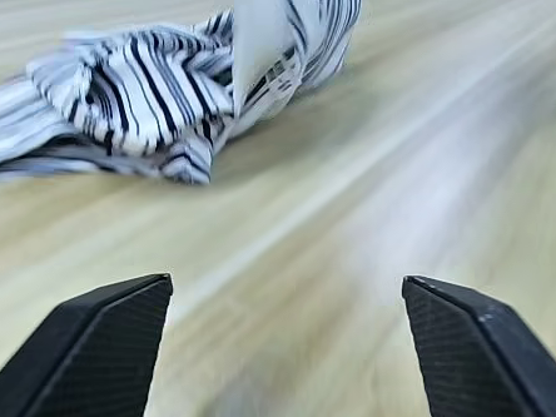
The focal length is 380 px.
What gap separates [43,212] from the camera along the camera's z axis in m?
0.17

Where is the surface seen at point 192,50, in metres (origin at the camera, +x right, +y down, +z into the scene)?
(-0.043, -0.079, 0.211)

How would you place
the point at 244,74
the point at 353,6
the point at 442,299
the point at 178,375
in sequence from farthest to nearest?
the point at 353,6 → the point at 244,74 → the point at 178,375 → the point at 442,299

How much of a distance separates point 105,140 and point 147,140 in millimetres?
21

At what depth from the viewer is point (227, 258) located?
0.15 meters

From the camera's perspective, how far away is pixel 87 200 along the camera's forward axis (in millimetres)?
183

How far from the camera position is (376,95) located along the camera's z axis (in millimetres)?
305

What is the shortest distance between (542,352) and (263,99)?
0.622 feet

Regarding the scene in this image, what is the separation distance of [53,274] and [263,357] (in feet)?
0.28

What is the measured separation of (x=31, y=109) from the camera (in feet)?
0.68

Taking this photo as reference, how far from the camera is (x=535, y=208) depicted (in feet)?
0.62

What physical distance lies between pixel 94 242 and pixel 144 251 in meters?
0.02

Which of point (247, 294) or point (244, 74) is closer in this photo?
point (247, 294)

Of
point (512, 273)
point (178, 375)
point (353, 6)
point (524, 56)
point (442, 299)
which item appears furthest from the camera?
point (524, 56)

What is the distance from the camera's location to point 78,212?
0.17 metres

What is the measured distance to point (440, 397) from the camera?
73 millimetres

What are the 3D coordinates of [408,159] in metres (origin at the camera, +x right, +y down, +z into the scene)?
(0.077, -0.028, 0.226)

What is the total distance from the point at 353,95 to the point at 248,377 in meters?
0.25

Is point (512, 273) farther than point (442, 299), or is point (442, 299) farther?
point (512, 273)

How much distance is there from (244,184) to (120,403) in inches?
5.41

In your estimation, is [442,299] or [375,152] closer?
[442,299]

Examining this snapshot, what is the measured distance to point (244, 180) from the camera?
0.20m

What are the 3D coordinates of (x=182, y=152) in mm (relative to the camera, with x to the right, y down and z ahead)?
(-47, -27, 196)
